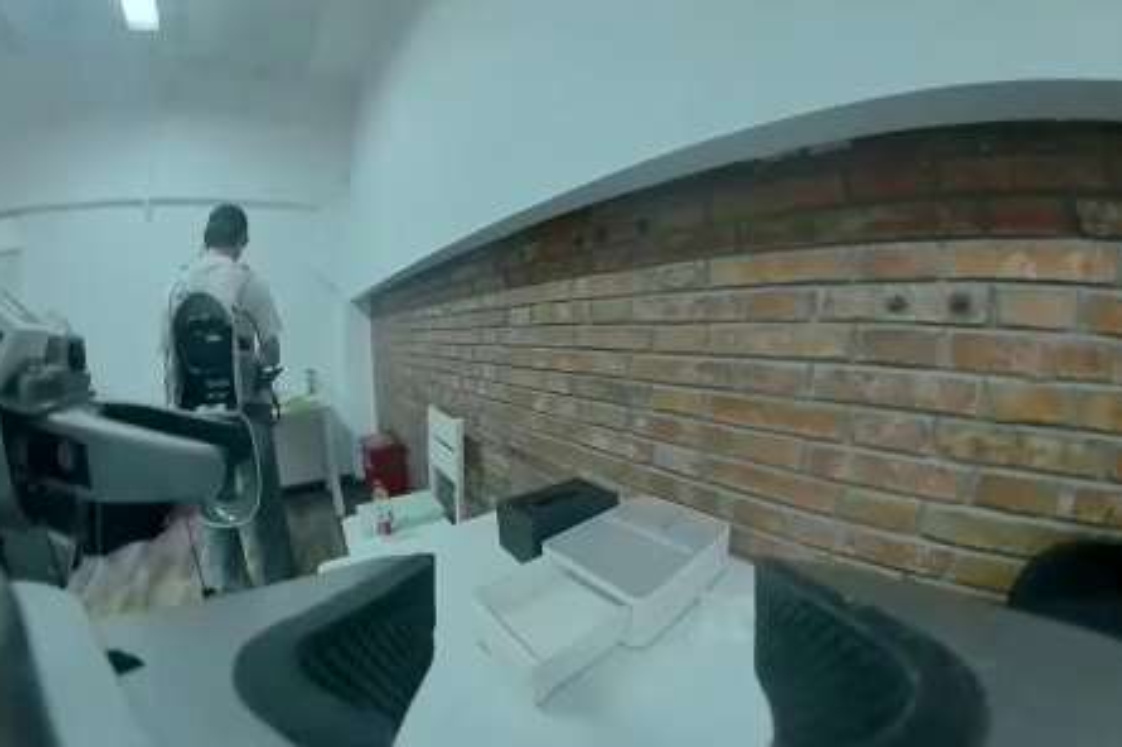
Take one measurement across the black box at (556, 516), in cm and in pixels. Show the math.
True span ≈ 22.3 cm
Endpoints: (500, 536), (615, 497)
Apparent span = √((615 − 500)² + (536 − 497)²) = 121 px
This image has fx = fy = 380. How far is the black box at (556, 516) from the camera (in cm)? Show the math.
Depth = focal length × true span ÷ apparent span = 380 × 22.3 ÷ 121 = 70.0 cm
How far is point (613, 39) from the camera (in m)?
0.542
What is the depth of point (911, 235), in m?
0.402
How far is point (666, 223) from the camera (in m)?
0.687
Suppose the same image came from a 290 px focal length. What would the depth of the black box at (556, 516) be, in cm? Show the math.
Depth = focal length × true span ÷ apparent span = 290 × 22.3 ÷ 121 = 53.4 cm
